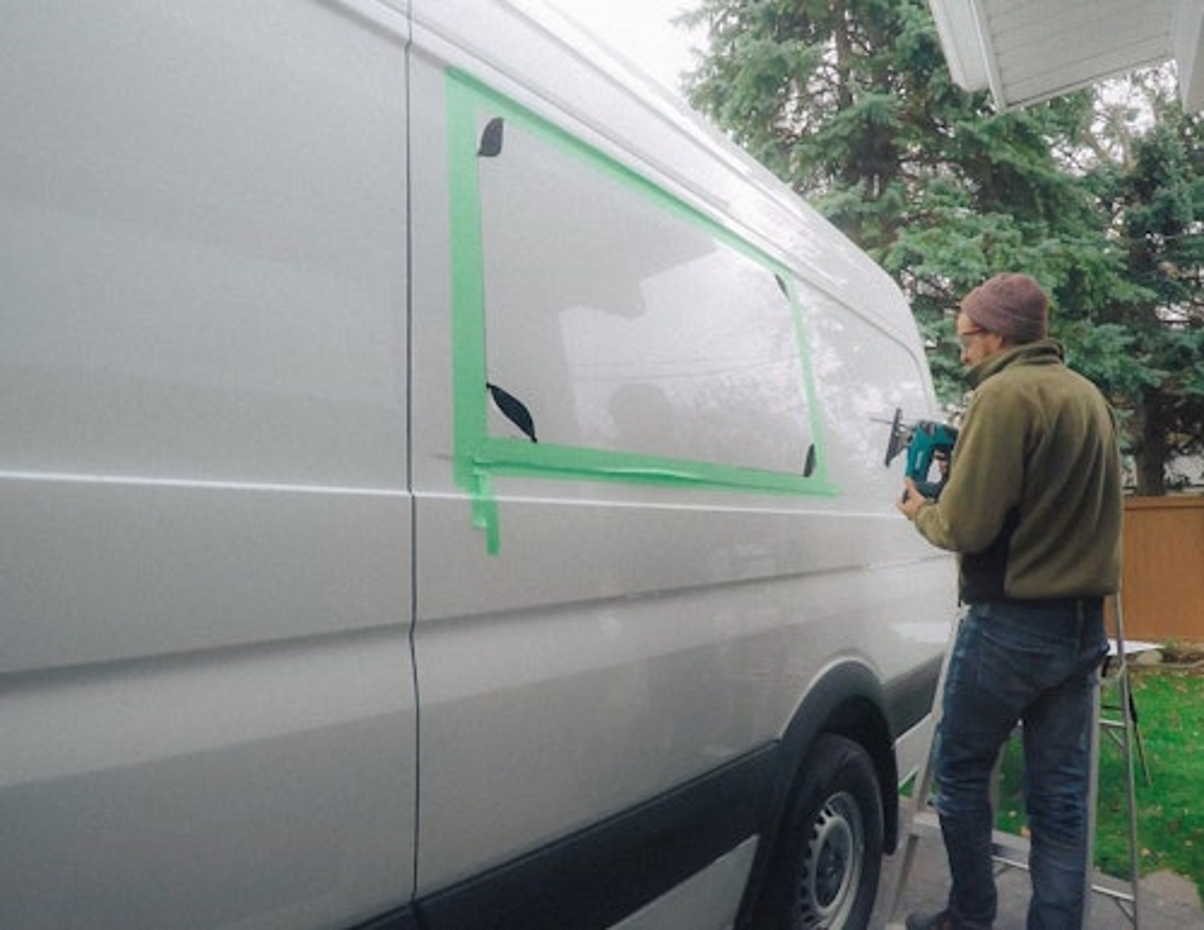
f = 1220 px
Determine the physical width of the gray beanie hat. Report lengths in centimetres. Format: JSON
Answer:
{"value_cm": 22}
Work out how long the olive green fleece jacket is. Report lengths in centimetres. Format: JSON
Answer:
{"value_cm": 66}
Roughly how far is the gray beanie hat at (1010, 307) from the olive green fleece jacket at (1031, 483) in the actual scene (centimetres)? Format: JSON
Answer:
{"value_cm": 50}
